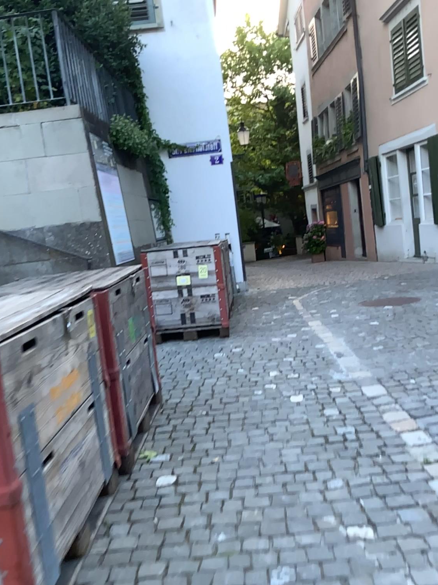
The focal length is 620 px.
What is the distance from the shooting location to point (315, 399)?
395 cm

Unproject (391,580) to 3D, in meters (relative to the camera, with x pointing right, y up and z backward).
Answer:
(0.56, -0.94, -1.98)

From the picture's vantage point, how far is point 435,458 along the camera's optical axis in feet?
9.34

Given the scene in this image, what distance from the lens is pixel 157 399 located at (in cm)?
424

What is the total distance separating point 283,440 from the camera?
3.32m

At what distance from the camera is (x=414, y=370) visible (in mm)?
4302

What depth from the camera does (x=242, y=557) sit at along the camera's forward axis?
2.23 meters

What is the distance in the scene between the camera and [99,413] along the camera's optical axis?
279 cm

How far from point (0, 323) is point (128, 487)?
4.24 feet

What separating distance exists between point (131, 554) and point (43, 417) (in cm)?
68

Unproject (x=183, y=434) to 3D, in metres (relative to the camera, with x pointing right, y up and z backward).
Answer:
(-0.20, -0.83, -3.57)

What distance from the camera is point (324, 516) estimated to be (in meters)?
2.45

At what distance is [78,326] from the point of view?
2.50 meters

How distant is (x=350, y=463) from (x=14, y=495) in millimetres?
1703

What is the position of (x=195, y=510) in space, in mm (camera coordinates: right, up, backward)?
(-99, -934, -2632)
